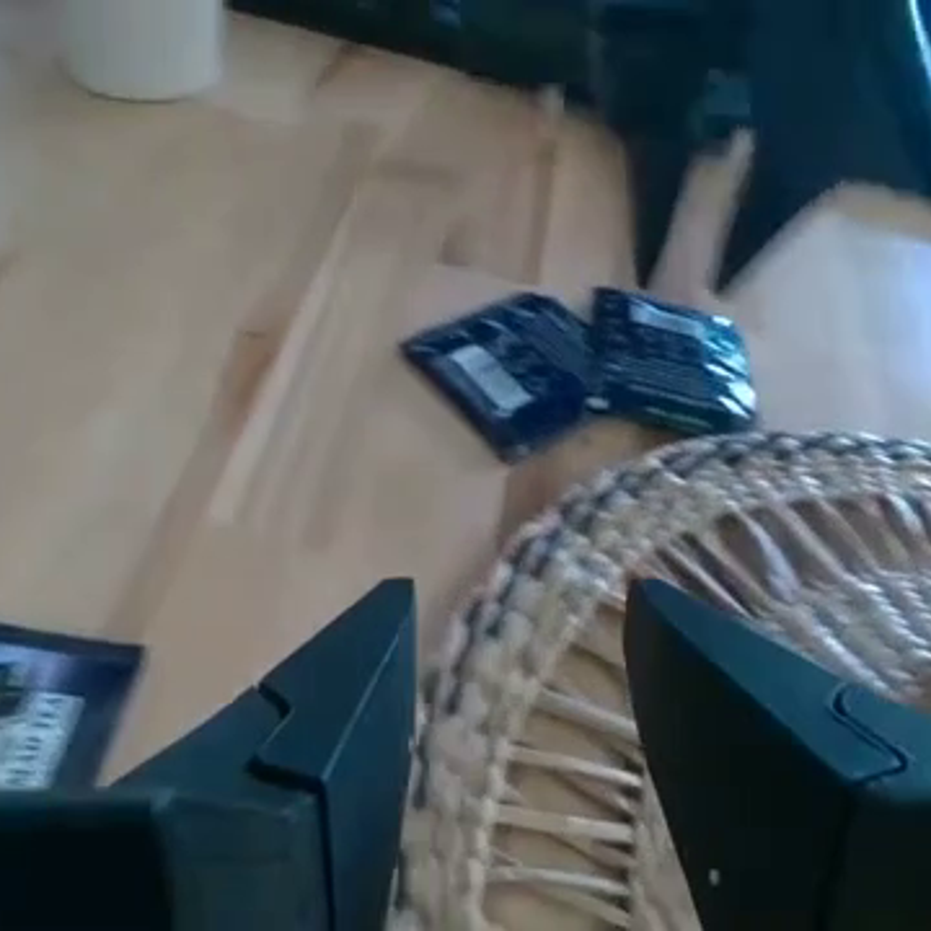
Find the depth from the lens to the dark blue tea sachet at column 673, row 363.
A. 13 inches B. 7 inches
A
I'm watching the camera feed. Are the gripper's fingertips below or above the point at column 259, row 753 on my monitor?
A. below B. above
B
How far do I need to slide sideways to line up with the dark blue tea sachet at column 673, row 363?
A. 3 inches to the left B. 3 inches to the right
B
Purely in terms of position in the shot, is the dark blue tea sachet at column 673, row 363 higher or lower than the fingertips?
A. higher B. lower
A
